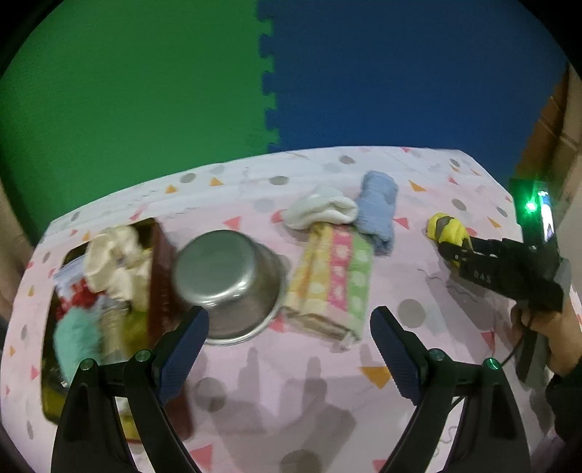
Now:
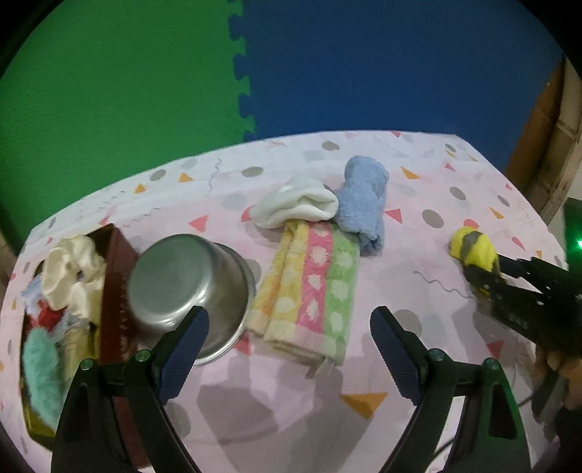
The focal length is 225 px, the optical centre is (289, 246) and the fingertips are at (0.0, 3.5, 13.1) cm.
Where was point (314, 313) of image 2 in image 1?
[340, 295]
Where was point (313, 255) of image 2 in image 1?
[336, 251]
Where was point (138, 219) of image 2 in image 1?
[172, 216]
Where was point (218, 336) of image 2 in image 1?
[254, 317]
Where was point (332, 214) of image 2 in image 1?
[353, 219]
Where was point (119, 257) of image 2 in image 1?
[161, 247]
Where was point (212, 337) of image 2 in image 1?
[251, 317]
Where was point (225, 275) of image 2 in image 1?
[263, 266]
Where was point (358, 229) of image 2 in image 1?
[373, 231]
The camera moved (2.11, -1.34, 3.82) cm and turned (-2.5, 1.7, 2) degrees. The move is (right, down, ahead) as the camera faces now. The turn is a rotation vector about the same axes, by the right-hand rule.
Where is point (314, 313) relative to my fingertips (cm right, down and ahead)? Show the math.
In image 1: (340, 295)
Lens distortion: small
Corrected for the turn = (340, 295) rotated by (2.5, -1.7, -2) degrees = (334, 283)
Parallax in y = 283 - 313 = -30 px
Pixels from centre = 283 - 246 = 37 px
Depth = (focal length * move down - pixels from centre * move ahead) / parallax = (225 * (-1.34) - 37 * 3.82) / (-30) = (-301.5 - 141.34) / (-30) = -442.84 / (-30) = 14.8 cm
Right of the camera ~ 1.7 cm
Down from the camera ~ 4.6 cm
Offset = (right, down, depth) - fingertips = (1.7, 4.6, 14.8) - (0.0, 3.5, 13.1) = (1.7, 1.1, 1.7) cm
Between the fingers? maybe
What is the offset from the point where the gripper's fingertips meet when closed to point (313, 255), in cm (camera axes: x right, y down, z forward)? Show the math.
In image 1: (336, 251)
Lens distortion: too large to triangulate
Estimated depth ~ 17.9 cm
Right of the camera = (x - centre x) * depth / focal length = (313 - 289) * 17.9 / 225 = 1.9 cm
Down from the camera = (y - centre y) * depth / focal length = (255 - 246) * 17.9 / 225 = 0.7 cm
Offset = (right, down, depth) - fingertips = (1.9, 0.7, 17.9) - (0.0, 3.5, 13.1) = (1.9, -2.8, 4.8) cm
Between the fingers? no
